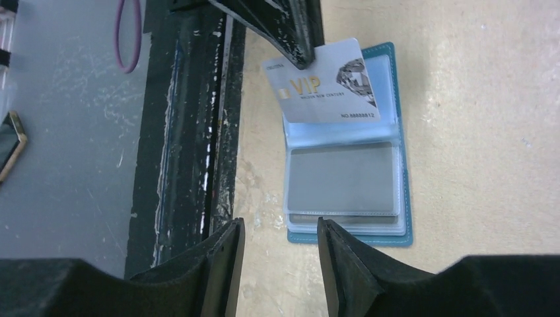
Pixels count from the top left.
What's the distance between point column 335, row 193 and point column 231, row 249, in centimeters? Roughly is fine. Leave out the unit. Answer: 13
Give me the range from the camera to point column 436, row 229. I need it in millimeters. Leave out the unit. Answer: 211
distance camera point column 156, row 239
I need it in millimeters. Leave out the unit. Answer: 327
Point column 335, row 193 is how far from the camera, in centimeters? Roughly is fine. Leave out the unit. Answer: 23
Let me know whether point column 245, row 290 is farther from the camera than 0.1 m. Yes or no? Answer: Yes
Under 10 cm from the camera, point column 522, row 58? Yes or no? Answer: No
